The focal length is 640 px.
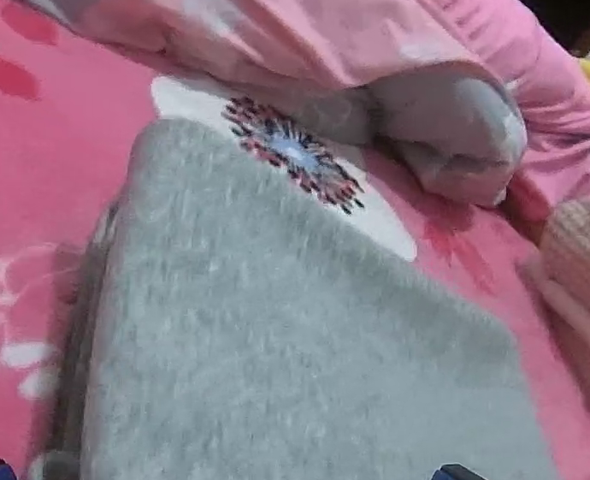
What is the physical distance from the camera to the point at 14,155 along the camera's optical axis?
0.262 metres

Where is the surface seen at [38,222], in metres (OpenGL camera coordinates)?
(-0.099, 0.009, -0.235)

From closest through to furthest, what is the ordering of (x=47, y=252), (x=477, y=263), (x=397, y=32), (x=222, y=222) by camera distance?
(x=222, y=222) → (x=47, y=252) → (x=397, y=32) → (x=477, y=263)

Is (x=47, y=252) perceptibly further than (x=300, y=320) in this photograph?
Yes

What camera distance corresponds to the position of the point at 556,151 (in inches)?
31.89

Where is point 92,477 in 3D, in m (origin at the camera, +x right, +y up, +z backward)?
(-0.039, -0.045, -0.112)

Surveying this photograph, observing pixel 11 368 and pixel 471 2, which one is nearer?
pixel 11 368

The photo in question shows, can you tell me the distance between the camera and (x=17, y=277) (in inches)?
7.92

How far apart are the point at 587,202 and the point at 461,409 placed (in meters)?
0.495

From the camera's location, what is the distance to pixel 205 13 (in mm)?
442

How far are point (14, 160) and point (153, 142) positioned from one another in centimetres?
9.6

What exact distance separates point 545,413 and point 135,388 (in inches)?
15.23

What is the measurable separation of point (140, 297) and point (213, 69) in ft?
1.159

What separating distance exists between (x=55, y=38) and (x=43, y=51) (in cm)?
2.9

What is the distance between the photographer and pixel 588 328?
586 mm

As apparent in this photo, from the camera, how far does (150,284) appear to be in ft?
0.529

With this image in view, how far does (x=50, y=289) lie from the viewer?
0.676 ft

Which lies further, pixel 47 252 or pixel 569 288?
pixel 569 288

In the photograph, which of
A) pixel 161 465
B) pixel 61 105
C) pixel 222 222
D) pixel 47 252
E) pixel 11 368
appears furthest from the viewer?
pixel 61 105

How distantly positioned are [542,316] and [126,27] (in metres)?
0.489

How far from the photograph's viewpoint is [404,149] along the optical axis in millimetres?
626

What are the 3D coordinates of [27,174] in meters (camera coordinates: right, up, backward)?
(-0.114, 0.030, -0.257)

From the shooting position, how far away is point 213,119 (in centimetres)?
44.7
